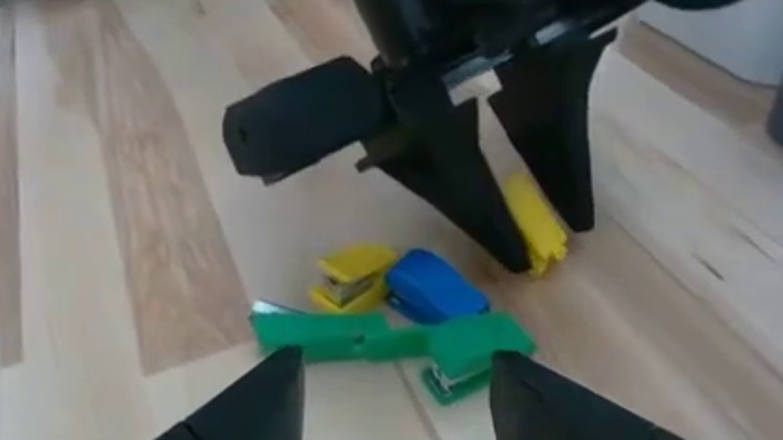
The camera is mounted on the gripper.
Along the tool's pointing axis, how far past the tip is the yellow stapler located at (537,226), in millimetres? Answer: approximately 139 millimetres
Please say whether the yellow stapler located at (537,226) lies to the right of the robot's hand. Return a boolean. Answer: true
